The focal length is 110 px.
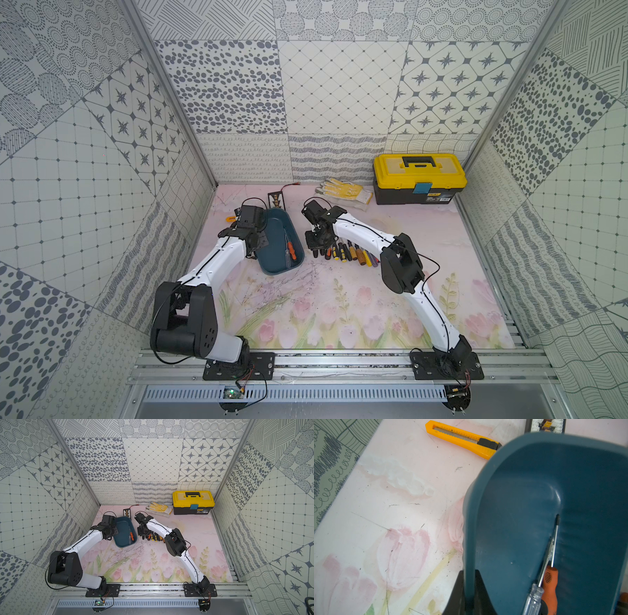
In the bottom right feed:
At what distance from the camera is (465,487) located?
20.5cm

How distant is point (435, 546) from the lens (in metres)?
0.193

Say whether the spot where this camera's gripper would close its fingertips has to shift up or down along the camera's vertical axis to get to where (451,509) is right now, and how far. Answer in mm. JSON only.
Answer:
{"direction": "up", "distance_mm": 59}

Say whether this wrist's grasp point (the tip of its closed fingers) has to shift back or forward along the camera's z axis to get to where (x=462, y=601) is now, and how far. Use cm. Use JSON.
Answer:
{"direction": "back", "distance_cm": 3.0}

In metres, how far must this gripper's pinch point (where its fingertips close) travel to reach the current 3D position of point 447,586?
0.116

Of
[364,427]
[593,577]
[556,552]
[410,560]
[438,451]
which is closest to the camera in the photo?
[593,577]

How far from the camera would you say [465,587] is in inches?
2.73

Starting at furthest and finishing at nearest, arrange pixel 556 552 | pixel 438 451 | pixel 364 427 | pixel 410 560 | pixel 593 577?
pixel 364 427 → pixel 438 451 → pixel 410 560 → pixel 556 552 → pixel 593 577

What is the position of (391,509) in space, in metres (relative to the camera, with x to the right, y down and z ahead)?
(-0.139, -0.008, 0.199)

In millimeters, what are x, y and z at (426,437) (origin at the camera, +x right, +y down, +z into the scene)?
(-84, -141, 216)

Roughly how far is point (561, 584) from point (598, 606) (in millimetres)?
37

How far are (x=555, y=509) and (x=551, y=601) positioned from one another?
0.412 feet

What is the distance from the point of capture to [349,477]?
20.4 cm

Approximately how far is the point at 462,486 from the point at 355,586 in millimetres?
240

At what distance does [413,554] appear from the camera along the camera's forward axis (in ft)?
0.625

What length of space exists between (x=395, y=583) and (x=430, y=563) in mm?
64

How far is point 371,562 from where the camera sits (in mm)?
188

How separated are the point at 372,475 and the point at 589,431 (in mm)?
438

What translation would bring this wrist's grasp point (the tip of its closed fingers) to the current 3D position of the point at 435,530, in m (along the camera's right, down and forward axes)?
(-0.060, -0.024, 0.100)

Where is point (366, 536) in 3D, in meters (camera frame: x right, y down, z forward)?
(-0.179, 0.036, 0.193)

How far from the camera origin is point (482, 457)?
0.685 ft

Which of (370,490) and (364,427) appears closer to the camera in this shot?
(370,490)

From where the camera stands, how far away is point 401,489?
0.667 ft

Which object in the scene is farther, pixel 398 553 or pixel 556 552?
pixel 398 553

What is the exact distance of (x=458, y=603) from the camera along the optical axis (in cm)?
6.1

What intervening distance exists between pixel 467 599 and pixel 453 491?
0.543ft

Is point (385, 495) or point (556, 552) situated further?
point (385, 495)
